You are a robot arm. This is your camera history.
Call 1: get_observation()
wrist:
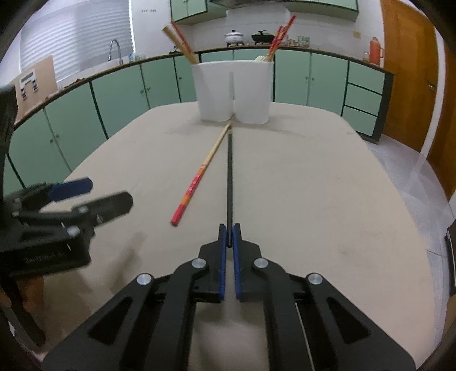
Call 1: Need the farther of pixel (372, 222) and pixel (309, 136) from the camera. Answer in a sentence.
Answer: Of pixel (372, 222) and pixel (309, 136), the camera is farther from pixel (309, 136).
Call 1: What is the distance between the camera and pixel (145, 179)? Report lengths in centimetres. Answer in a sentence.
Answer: The camera depth at pixel (145, 179) is 20.8 centimeters.
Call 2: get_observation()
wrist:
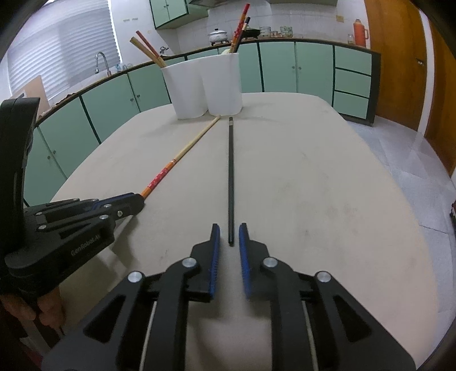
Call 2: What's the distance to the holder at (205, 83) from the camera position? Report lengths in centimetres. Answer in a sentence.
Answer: The camera depth at the holder at (205, 83) is 27.9 centimeters.
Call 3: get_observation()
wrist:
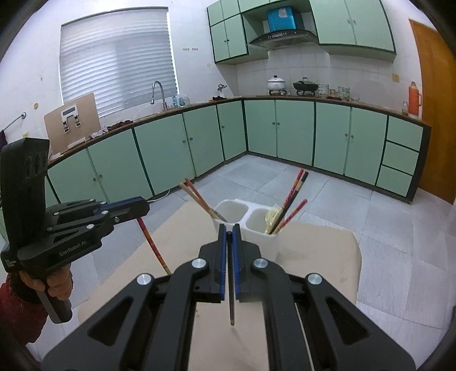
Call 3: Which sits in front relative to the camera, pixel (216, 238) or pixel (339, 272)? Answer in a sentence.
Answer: Between pixel (216, 238) and pixel (339, 272), the lens is nearest to pixel (339, 272).
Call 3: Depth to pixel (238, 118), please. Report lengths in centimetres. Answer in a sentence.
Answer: Looking through the camera, pixel (238, 118) is about 204.0 centimeters away.
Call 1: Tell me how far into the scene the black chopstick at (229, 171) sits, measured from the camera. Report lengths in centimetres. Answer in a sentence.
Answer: The camera is separated from the black chopstick at (229, 171) by 19.3 centimeters.
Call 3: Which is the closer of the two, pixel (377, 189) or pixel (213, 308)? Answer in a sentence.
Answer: From the camera's viewpoint, the closer of pixel (377, 189) and pixel (213, 308) is pixel (213, 308).
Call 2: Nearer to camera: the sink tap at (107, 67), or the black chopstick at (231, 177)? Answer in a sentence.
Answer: The nearer to the camera, of the sink tap at (107, 67) and the black chopstick at (231, 177), is the black chopstick.
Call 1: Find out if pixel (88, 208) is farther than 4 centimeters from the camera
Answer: Yep.
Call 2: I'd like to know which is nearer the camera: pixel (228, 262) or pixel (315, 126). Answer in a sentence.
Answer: Between pixel (315, 126) and pixel (228, 262), the nearer to the camera turns out to be pixel (228, 262).
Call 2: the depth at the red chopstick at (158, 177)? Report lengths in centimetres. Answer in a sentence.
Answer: Along the camera's viewing axis, the red chopstick at (158, 177) is 19.2 centimeters out.
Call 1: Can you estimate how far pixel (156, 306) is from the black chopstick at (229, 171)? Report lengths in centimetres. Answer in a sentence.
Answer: The 3D distance between the black chopstick at (229, 171) and pixel (156, 306) comes to 15.4 centimeters.
